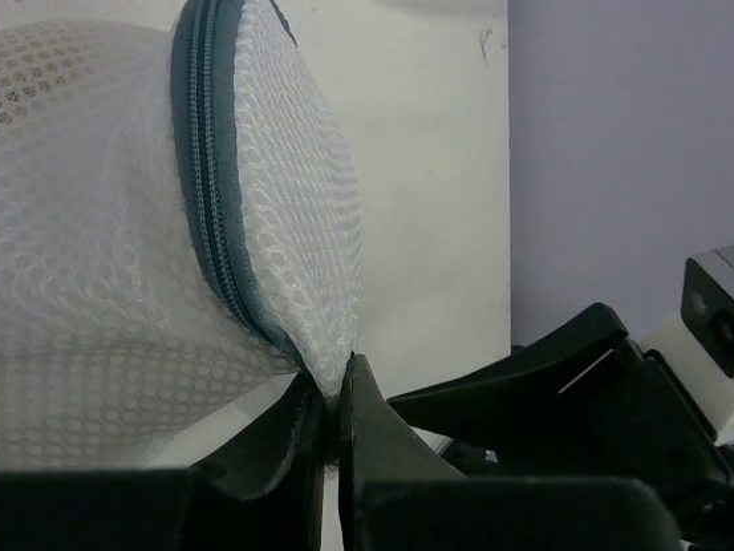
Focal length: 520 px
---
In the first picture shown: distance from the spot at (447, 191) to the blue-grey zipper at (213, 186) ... 45 centimeters.
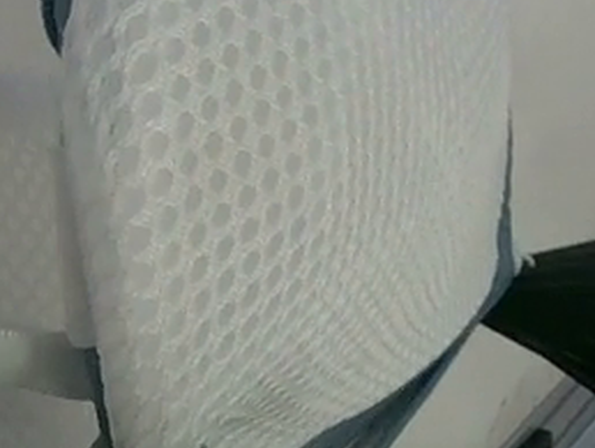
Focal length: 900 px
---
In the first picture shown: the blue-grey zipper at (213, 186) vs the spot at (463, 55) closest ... The blue-grey zipper at (213, 186).
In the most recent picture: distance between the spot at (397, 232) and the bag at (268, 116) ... 5 centimeters.
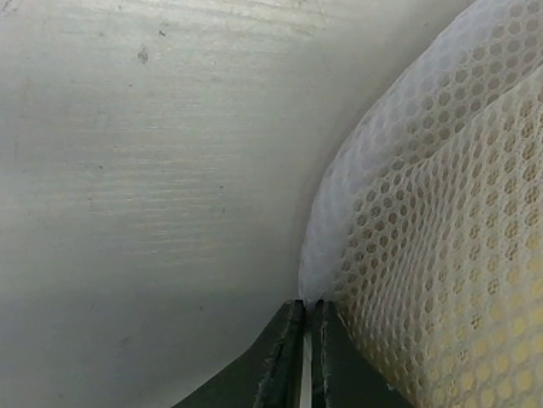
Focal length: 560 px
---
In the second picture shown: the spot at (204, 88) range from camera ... 12 centimeters.
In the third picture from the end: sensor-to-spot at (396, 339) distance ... 47 centimeters.
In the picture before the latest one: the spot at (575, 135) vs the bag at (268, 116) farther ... The spot at (575, 135).
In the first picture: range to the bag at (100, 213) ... 12 centimeters.
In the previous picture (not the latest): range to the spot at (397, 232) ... 17 centimeters.
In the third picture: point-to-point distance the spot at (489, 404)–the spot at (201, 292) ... 8 centimeters.
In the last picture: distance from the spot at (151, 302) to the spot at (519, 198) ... 9 centimeters.
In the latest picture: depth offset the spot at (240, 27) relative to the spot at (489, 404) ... 4 centimeters.
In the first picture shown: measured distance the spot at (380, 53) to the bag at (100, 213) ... 35 centimeters.
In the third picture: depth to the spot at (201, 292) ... 14 centimeters.
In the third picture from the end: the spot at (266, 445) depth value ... 8 centimeters.
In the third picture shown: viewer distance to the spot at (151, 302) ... 14 centimeters.
